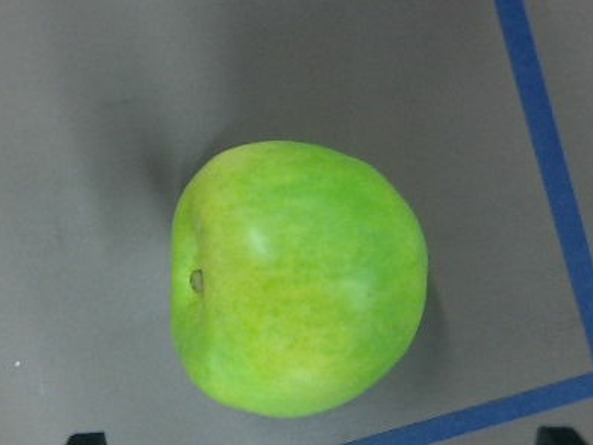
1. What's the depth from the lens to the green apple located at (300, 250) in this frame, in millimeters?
~182 millimeters
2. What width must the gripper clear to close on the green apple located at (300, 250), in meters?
~0.075 meters
